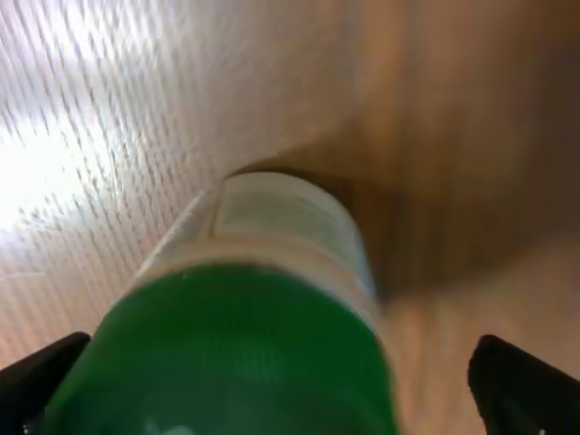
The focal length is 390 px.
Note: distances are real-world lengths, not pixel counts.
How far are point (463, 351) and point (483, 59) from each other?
0.107 meters

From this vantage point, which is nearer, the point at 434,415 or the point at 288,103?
the point at 288,103

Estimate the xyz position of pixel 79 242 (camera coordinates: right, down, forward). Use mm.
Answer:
(-80, 9, 145)

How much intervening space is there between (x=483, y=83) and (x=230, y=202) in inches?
3.19

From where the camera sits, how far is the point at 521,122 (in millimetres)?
118

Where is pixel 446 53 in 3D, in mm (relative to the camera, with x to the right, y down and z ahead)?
(44, -46, 112)

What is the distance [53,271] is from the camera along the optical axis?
15.2 cm

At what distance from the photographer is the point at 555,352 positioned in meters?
0.153

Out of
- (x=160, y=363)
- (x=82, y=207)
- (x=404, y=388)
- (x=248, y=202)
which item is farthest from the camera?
(x=404, y=388)

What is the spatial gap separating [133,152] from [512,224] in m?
0.129

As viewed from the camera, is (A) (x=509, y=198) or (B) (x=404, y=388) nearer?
(A) (x=509, y=198)

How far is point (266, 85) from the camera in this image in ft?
0.387

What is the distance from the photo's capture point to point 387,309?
0.489 ft

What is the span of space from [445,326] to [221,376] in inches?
4.53

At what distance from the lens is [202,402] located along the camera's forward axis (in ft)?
0.193

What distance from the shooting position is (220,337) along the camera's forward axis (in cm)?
6.5

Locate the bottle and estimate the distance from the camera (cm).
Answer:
[251,315], 6.8 cm

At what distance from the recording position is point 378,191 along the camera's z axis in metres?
0.130
